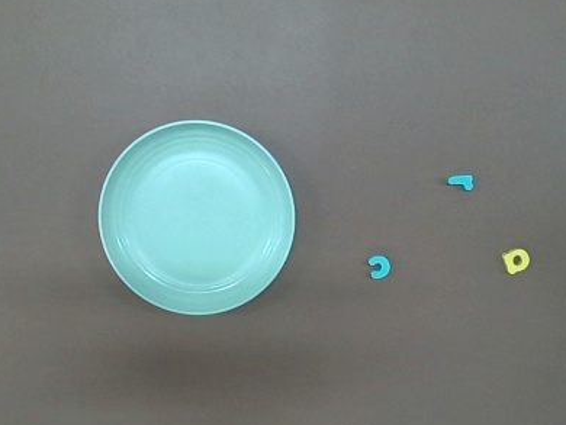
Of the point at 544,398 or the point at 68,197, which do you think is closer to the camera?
the point at 68,197

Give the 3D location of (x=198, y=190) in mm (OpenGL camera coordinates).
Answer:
(-88, 22, -579)

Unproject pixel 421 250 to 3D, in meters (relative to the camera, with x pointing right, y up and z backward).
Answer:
(0.147, -0.042, -0.618)

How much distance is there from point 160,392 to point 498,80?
0.487 meters

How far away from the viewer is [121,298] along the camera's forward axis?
59.1 cm

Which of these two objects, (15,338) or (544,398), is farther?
(544,398)

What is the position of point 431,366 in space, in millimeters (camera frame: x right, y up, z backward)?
(166, -174, -636)

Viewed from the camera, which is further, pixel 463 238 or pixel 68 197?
pixel 463 238

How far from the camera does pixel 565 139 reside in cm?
61.9

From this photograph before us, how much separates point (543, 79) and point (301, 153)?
0.256 meters

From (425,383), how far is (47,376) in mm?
427

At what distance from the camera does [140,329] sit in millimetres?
597

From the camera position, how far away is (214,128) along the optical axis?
1.825 feet

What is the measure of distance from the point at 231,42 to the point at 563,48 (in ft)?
1.095

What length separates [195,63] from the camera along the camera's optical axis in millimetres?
571

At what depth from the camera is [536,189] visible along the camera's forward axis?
623mm

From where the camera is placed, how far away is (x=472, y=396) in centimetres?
64.5

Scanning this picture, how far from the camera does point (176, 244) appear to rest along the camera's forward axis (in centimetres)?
58.2

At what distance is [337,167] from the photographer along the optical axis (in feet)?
1.961

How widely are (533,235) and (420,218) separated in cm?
12.5

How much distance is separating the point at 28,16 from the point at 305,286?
39.2 cm
